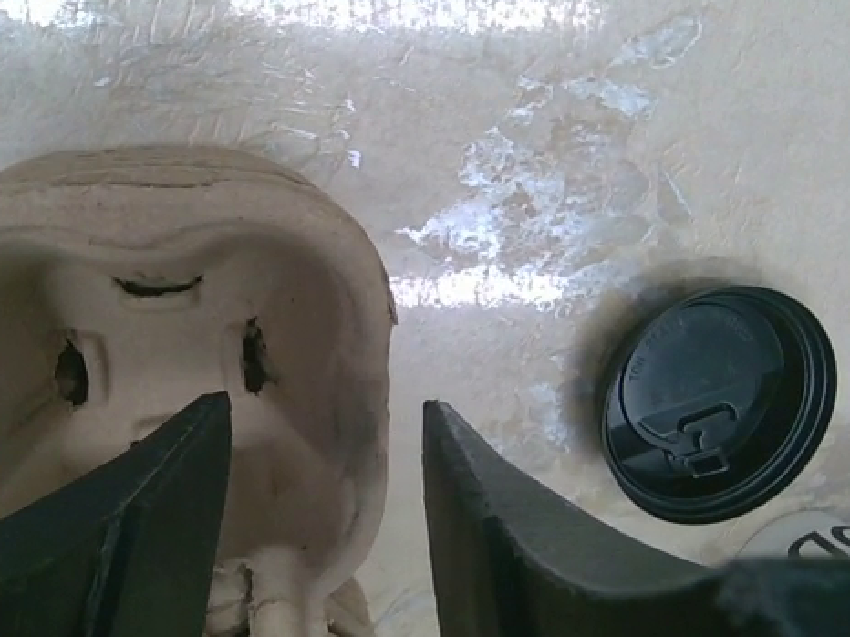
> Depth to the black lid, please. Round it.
0.27 m or so.
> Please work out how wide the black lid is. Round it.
Looks like 0.09 m.
